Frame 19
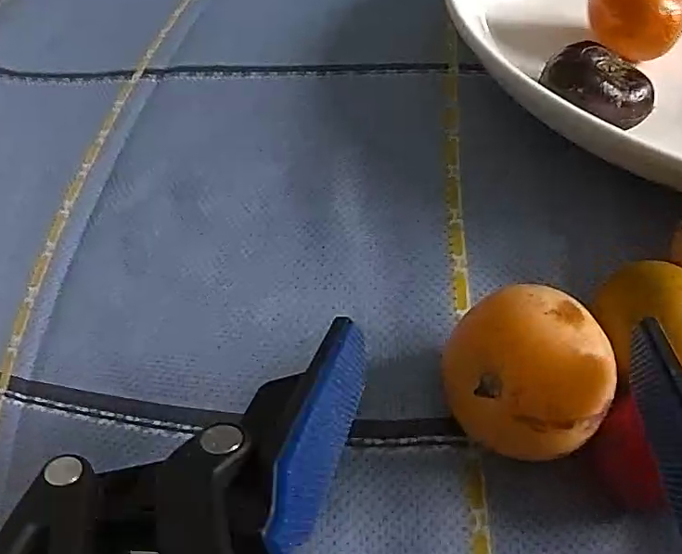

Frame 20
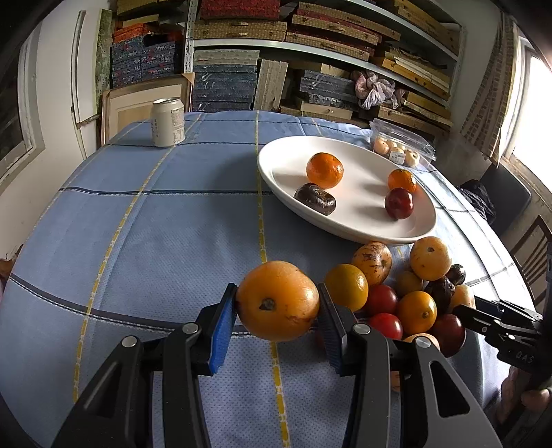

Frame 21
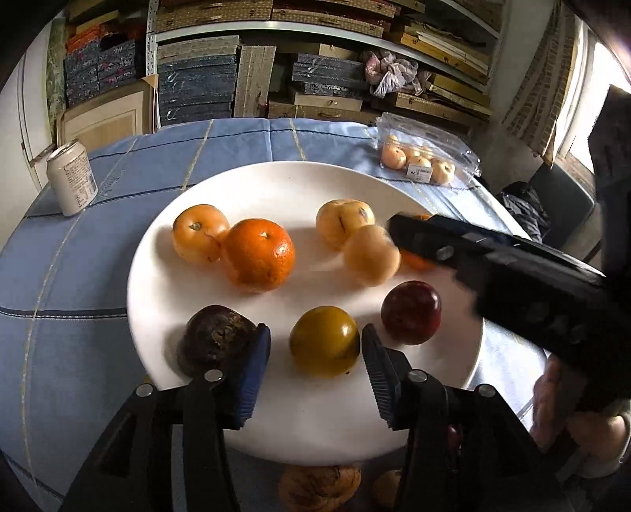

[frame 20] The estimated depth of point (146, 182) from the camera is 24.6cm.
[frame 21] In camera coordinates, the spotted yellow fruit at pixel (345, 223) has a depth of 17.2cm.
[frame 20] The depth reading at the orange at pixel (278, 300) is 9.7cm.
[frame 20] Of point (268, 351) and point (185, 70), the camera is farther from point (185, 70).
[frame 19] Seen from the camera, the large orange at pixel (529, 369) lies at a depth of 12.3cm.
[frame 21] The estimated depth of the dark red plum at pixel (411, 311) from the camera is 13.3cm.
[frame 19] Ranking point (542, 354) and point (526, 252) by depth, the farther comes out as point (526, 252).
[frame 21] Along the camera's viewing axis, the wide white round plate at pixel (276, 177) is 23.0cm out.
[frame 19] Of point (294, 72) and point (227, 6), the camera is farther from point (227, 6).
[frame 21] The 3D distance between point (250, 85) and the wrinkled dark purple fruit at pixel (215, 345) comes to 122.7cm.
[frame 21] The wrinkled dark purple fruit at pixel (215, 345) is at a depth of 11.0cm.
